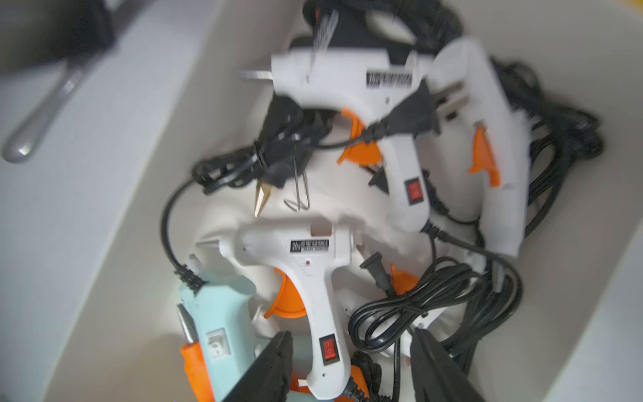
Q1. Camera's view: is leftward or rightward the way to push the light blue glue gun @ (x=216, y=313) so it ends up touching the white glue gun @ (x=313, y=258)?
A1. Rightward

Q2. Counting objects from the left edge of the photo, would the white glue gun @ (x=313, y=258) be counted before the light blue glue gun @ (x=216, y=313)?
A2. No

